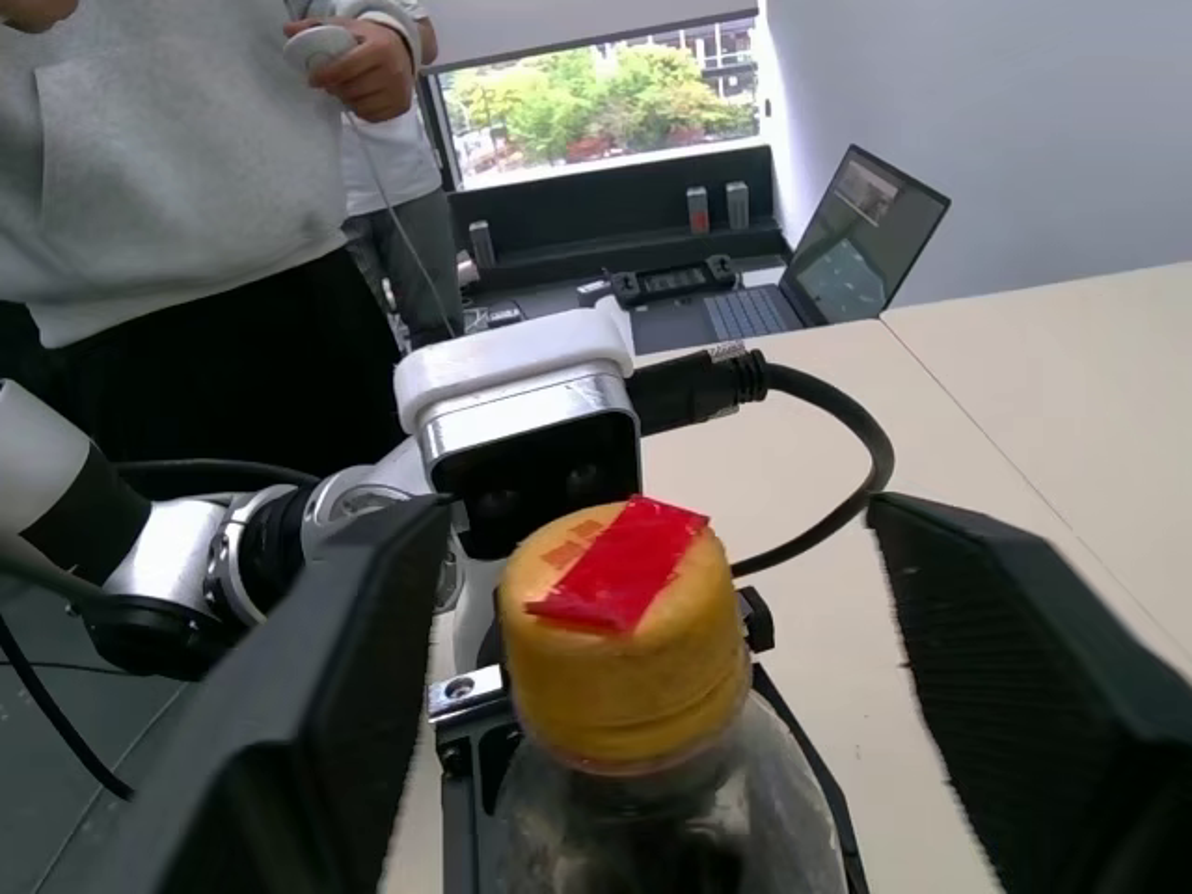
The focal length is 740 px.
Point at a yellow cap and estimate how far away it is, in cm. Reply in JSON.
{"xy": [636, 697], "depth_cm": 7.9}
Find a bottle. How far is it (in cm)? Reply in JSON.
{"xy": [656, 781], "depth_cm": 8.6}
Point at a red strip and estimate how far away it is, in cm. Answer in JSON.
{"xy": [626, 567], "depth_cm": 8.4}
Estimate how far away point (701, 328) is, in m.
0.964
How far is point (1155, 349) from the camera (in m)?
0.539
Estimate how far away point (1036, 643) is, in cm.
6.8
